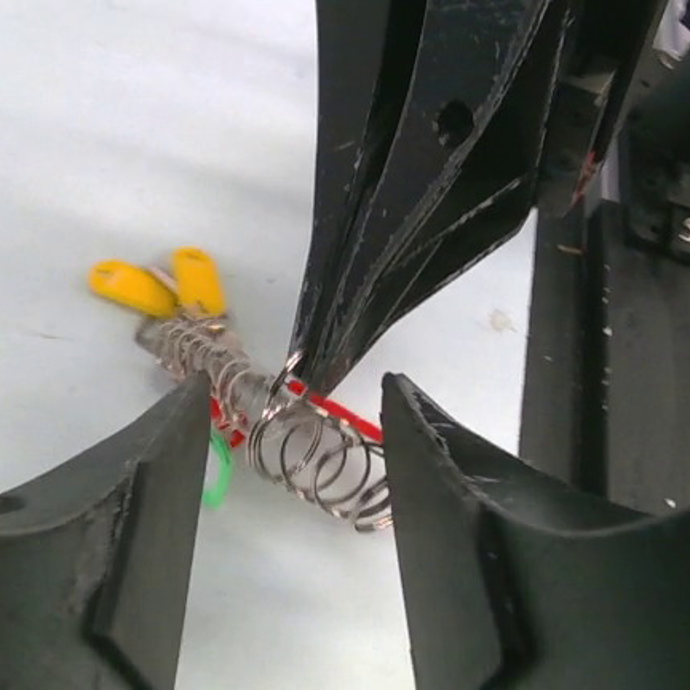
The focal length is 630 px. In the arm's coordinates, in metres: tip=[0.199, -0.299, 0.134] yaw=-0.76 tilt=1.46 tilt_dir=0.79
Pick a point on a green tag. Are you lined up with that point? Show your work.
Green tag: at (216, 491)
Spot straight below the gripper: (254, 522)
Error right in the picture ≈ -0.016 m
Error up in the picture ≈ 0.011 m
Picture right, in the arm's axes = (cos(yaw), sin(yaw)) = (cos(-0.76), sin(-0.76)) = (0.725, -0.689)
Picture up, in the arm's axes = (-sin(yaw), cos(yaw)) = (0.689, 0.725)
Move = error right × picture right + error up × picture up = -0.016 × (0.725, -0.689) + 0.011 × (0.689, 0.725) = (-0.004, 0.019) m
Goal = tip + move = (0.199, -0.299) + (-0.004, 0.019) = (0.195, -0.280) m
Distance to move = √((-0.004)² + 0.019²) = 0.019 m
Lined up (within 0.02 m)? 0.019 < 0.02, so yes
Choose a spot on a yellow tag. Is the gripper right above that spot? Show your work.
Yellow tag: at (126, 283)
Spot straight below the gripper: (254, 522)
Error right in the picture ≈ -0.065 m
Error up in the picture ≈ 0.106 m
Picture right, in the arm's axes = (cos(yaw), sin(yaw)) = (cos(-0.76), sin(-0.76)) = (0.725, -0.689)
Picture up, in the arm's axes = (-sin(yaw), cos(yaw)) = (0.689, 0.725)
Move = error right × picture right + error up × picture up = -0.065 × (0.725, -0.689) + 0.106 × (0.689, 0.725) = (0.026, 0.122) m
Goal = tip + move = (0.199, -0.299) + (0.026, 0.122) = (0.225, -0.177) m
Distance to move = √(0.026² + 0.122²) = 0.125 m
Lined up (within 0.02 m)? 0.125 ≥ 0.02, so no
